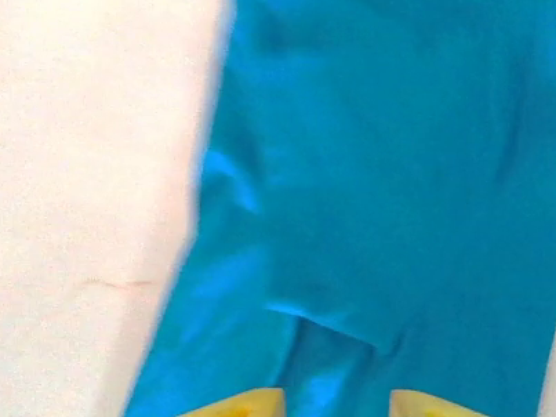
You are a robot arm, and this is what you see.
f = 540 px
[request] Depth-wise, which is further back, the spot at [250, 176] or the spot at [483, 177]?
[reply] The spot at [250, 176]
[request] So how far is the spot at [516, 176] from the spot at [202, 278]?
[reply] 0.203 metres
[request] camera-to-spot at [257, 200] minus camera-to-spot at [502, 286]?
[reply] 0.074 metres
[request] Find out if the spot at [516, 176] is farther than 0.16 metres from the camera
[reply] Yes
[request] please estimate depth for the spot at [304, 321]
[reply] 0.324 metres
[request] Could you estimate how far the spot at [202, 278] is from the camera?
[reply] 0.359 metres
